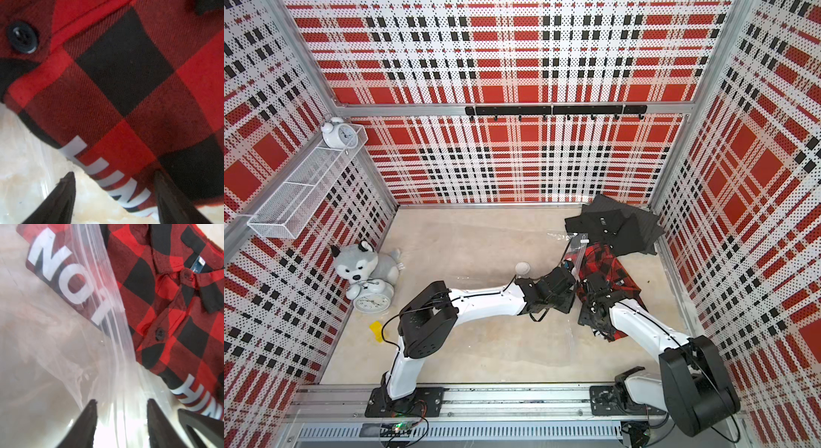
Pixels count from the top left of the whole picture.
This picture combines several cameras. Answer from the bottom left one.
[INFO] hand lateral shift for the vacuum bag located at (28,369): left by 0.098 m
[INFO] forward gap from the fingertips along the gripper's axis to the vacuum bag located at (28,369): 0.039 m
